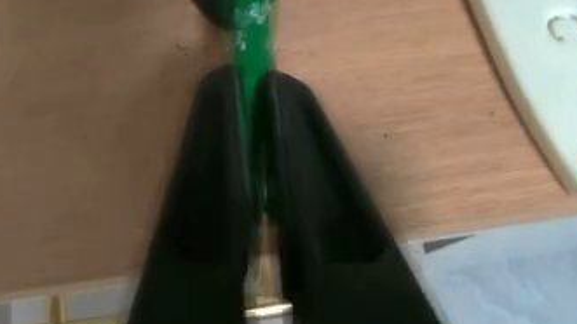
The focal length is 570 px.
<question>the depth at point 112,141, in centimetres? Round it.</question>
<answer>It's about 14 centimetres away.</answer>
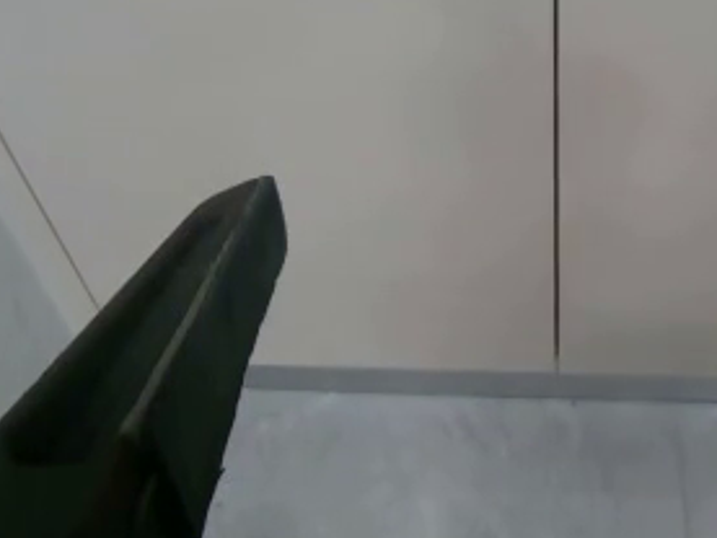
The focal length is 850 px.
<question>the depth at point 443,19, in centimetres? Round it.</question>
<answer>It's about 49 centimetres away.</answer>
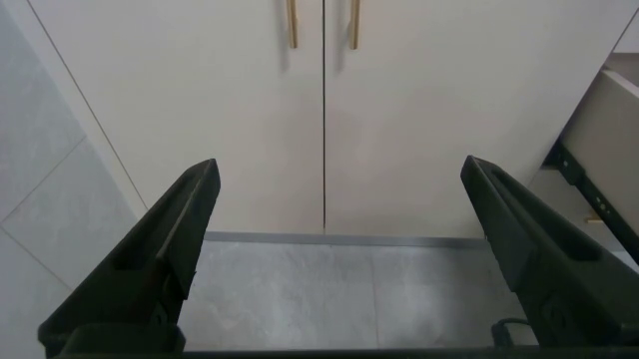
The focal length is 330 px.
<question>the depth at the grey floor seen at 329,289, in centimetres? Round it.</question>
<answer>It's about 78 centimetres away.</answer>
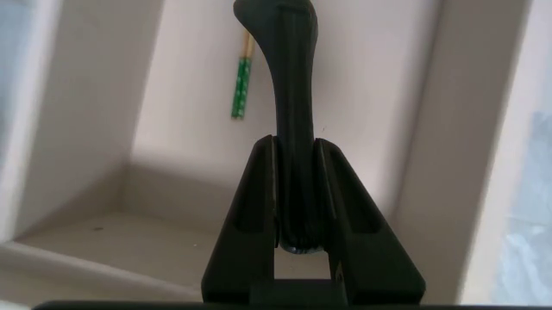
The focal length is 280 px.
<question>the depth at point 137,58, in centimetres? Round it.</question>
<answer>It's about 31 centimetres away.</answer>
